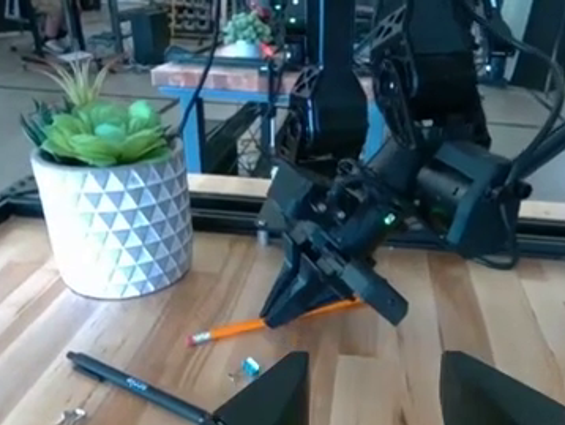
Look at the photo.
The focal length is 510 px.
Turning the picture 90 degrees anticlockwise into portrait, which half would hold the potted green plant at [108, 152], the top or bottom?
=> Bottom
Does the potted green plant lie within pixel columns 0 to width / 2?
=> Yes
